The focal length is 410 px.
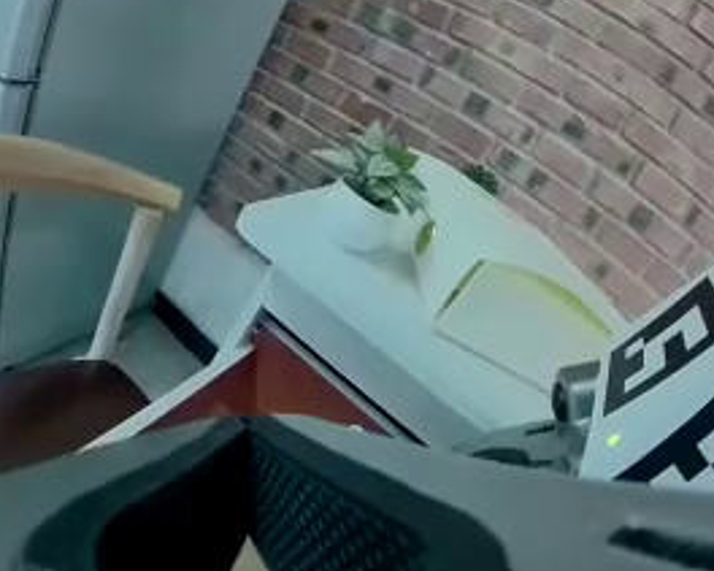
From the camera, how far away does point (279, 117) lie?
2.883 ft

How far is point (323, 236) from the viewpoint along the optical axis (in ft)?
1.038

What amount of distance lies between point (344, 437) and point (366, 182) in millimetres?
222

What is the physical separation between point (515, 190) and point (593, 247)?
0.183 metres

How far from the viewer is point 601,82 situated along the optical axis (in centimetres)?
66.8

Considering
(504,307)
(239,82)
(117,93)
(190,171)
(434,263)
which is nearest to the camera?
(504,307)

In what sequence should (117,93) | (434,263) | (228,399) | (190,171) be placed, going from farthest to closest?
(190,171), (117,93), (228,399), (434,263)

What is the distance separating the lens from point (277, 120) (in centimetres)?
88.4

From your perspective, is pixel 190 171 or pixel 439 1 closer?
pixel 439 1

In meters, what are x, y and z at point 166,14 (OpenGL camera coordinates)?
(-0.272, 0.412, -0.484)

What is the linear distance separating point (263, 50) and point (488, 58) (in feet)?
1.636

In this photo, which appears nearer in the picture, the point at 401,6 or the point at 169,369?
the point at 401,6

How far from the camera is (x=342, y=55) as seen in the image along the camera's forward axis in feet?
2.591

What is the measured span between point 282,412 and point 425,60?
2.272ft

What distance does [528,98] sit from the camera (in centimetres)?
71.7

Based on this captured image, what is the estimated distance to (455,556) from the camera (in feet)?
0.203

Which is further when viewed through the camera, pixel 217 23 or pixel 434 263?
pixel 217 23

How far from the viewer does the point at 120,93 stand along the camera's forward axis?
509 millimetres

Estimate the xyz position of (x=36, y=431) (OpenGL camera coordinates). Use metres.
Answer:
(-0.327, -0.173, -0.344)

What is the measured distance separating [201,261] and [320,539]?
1030mm

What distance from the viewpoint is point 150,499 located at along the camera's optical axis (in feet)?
0.229

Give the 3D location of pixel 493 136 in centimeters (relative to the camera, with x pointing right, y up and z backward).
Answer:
(27.0, 27.3, -75.9)

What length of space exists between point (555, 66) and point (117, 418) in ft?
2.928
